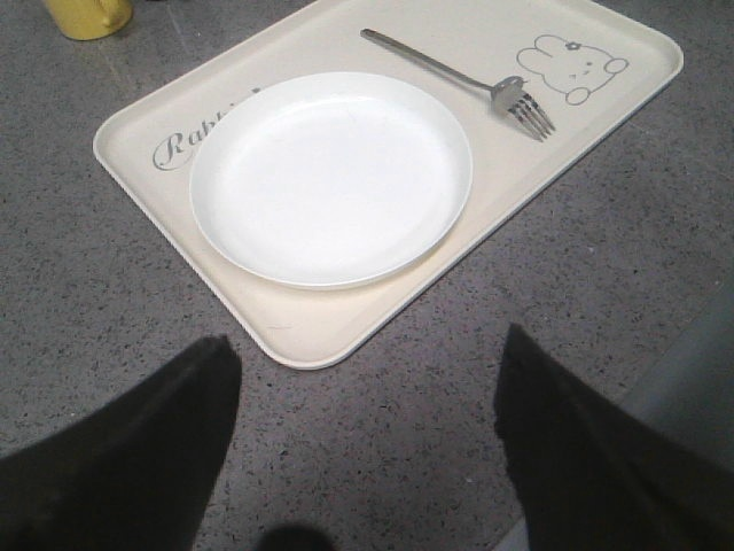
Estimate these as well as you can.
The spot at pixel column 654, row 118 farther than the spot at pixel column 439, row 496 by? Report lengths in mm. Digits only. 128
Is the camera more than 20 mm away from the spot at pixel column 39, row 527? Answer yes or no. Yes
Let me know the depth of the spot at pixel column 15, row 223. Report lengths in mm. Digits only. 384
